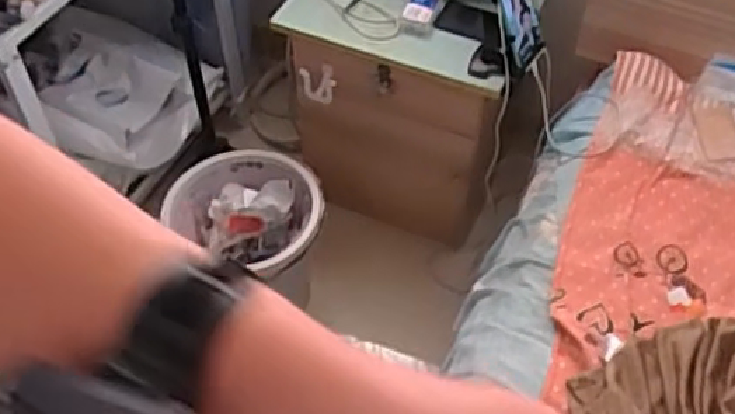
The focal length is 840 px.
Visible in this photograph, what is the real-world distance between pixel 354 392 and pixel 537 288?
2.877ft

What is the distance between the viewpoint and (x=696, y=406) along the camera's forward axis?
1.005 m

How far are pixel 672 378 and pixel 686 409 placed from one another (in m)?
0.045

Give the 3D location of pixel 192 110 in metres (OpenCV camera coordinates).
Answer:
(-0.345, -0.200, 1.758)

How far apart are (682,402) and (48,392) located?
875 mm

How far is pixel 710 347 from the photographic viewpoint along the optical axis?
3.469 ft

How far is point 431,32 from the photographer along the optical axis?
1.446m

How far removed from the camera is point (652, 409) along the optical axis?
1.012 meters

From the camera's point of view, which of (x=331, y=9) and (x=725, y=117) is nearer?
(x=725, y=117)

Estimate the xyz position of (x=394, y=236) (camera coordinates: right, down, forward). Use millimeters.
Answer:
(61, 58, 1737)

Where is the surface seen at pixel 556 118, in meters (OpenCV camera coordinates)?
(0.324, -0.151, 1.401)

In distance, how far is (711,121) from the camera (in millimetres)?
1310

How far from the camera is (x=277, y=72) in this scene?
213.2 centimetres

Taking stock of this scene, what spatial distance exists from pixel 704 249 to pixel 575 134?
28.0cm

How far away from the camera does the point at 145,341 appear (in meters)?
0.336

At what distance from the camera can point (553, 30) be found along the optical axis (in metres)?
1.568

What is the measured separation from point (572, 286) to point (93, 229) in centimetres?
88.9

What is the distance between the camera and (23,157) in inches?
14.18

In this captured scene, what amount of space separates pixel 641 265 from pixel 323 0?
72.7 centimetres
